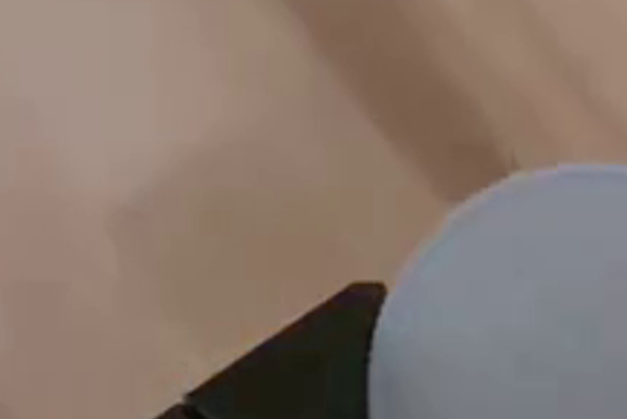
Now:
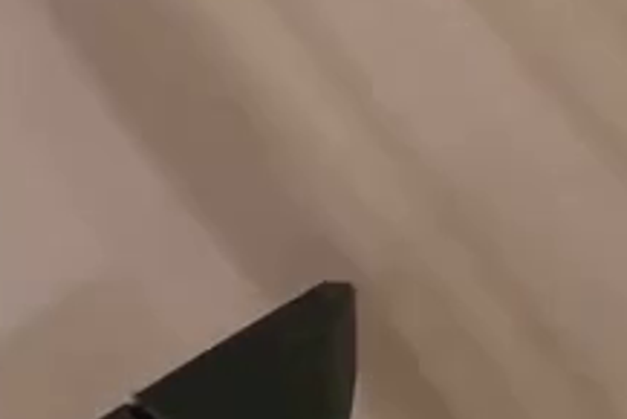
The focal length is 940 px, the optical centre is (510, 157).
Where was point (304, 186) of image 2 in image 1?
[433, 42]
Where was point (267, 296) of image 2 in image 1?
[398, 145]
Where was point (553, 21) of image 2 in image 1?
out of view
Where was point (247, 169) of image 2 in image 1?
[379, 25]
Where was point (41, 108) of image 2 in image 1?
out of view
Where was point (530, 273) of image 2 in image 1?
out of view
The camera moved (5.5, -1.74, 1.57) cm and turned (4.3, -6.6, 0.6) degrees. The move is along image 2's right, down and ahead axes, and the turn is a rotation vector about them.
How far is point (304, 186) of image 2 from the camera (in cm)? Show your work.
In image 1: (433, 42)
Lens distortion: small
With the camera's turn undone = (433, 42) rotated by (-4.3, 6.6, -0.6) degrees = (541, 114)
Parallax in x = 541 - 304 = 237 px
Pixels from centre = 541 - 510 = 31 px
Depth = (focal length × move right - pixels from centre × move ahead) / parallax = (940 × 5.5 - 31 × 1.57) / 237 = (5170 - 48.67) / 237 = 5121.33 / 237 = 21.6 cm
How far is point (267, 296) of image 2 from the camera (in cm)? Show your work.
In image 1: (398, 145)
Lens distortion: small
With the camera's turn undone = (398, 145) rotated by (-4.3, 6.6, -0.6) degrees = (507, 216)
Parallax in x = 507 - 267 = 240 px
Pixels from centre = 507 - 510 = -3 px
Depth = (focal length × move right - pixels from centre × move ahead) / parallax = (940 × 5.5 - (-3) × 1.57) / 240 = (5170 - (-4.71)) / 240 = 5174.71 / 240 = 21.6 cm
